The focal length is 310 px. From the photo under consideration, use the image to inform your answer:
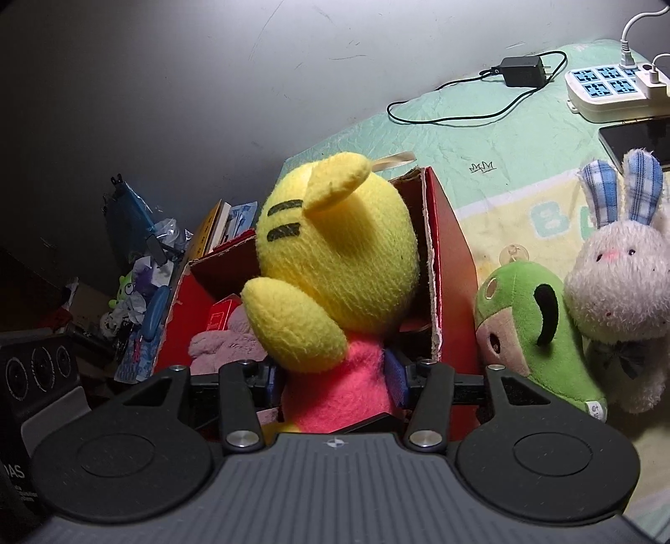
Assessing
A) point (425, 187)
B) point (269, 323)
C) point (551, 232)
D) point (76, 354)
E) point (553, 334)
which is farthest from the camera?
point (76, 354)

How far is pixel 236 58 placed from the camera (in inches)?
17.93

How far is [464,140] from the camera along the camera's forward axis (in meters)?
0.367

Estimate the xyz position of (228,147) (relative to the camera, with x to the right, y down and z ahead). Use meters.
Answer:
(-0.245, -0.280, 0.639)

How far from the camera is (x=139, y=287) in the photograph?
0.766 m

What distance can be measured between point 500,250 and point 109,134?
87.7 cm

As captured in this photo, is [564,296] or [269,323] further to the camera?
[564,296]

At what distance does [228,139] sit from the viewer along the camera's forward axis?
0.619 m

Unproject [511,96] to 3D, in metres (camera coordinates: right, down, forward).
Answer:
(0.255, -0.255, 0.352)

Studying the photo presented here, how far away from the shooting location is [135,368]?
2.096 ft

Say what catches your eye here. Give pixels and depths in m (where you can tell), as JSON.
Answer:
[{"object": "green plush", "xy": [532, 330], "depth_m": 0.152}, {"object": "power strip", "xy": [606, 88]}, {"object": "white rabbit", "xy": [619, 285]}]

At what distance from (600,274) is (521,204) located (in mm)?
177

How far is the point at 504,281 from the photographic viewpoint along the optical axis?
0.586 ft

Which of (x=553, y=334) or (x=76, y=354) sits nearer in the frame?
(x=553, y=334)

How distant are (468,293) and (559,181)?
181 mm

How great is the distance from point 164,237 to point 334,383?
82.0 cm

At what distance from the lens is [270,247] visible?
114 mm

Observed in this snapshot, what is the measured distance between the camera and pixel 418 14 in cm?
35.9
